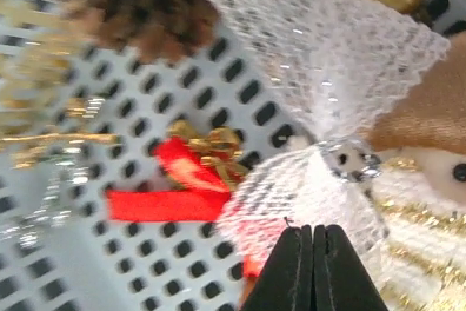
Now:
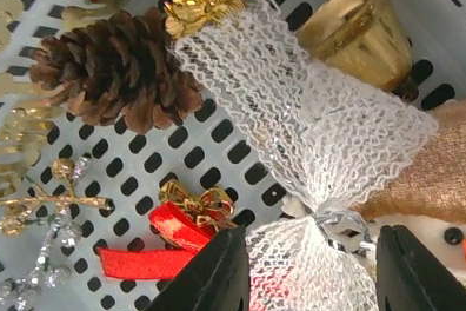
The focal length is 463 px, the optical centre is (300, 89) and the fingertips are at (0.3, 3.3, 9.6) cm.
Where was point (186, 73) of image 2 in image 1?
out of view
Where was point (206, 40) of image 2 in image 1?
out of view
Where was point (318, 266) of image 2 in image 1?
[321, 200]
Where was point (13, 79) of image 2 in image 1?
[33, 10]
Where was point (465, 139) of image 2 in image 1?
out of view
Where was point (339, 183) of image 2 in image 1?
[346, 107]
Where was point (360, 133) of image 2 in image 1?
[369, 50]
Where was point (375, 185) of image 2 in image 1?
[383, 107]
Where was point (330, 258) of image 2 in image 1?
[333, 188]
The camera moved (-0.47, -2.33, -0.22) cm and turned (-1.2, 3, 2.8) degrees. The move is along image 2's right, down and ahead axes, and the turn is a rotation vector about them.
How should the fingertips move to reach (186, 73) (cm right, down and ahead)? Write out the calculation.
In image 1: out of view, so can't triangulate
Depth by eye ≈ 14.4 cm
Right of the camera = (x − centre x) × depth ÷ focal length = (186 − 300) × 14.4 ÷ 463 = -3.5 cm
Down from the camera = (y − centre y) × depth ÷ focal length = (73 − 89) × 14.4 ÷ 463 = -0.5 cm
Offset = (right, down, depth) − fingertips = (-3.5, -0.5, 14.4) − (0.3, 3.3, 9.6) = (-3.8, -3.8, 4.8) cm
Between the fingers? no
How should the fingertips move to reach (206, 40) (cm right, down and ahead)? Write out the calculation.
In image 1: out of view, so can't triangulate
Depth by eye ≈ 11.7 cm
Right of the camera = (x − centre x) × depth ÷ focal length = (206 − 300) × 11.7 ÷ 463 = -2.4 cm
Down from the camera = (y − centre y) × depth ÷ focal length = (40 − 89) × 11.7 ÷ 463 = -1.2 cm
Offset = (right, down, depth) − fingertips = (-2.4, -1.2, 11.7) − (0.3, 3.3, 9.6) = (-2.7, -4.5, 2.1) cm
Between the fingers? no
